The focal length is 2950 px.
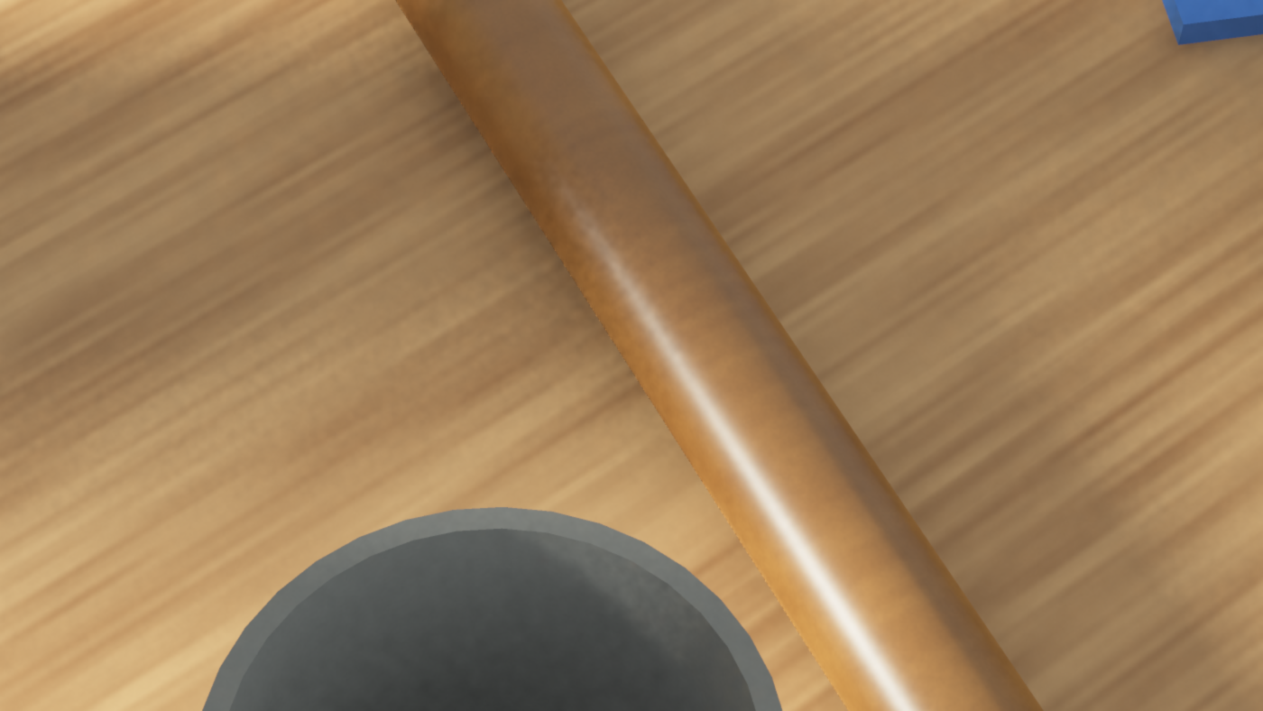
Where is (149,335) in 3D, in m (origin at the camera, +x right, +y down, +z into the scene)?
(-0.082, -0.003, 0.503)

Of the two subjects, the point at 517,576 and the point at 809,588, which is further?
the point at 809,588

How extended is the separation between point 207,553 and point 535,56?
0.335ft

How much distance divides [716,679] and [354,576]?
0.045 m

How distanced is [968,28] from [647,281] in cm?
9.9

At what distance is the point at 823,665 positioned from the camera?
45.4cm

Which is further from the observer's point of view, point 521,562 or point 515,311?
point 515,311

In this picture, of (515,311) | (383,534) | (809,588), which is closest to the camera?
(383,534)

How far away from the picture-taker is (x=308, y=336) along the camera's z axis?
504 mm

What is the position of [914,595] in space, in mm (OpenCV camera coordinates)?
(43, 36, 447)

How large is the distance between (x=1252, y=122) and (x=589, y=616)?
220 mm

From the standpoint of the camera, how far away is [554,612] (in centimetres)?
36.3

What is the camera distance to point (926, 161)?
0.527 meters

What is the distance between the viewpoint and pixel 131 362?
50.0 centimetres

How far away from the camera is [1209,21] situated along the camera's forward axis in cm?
53.8

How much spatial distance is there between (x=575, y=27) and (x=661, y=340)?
0.226 feet

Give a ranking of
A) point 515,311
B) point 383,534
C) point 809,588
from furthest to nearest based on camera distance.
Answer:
1. point 515,311
2. point 809,588
3. point 383,534

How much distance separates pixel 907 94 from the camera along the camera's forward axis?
53.5cm

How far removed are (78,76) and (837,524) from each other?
6.81 inches

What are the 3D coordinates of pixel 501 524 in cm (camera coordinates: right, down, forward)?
(-1.5, 2.0, 35.1)

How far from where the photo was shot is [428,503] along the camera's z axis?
19.10 inches

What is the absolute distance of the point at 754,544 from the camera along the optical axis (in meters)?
0.464
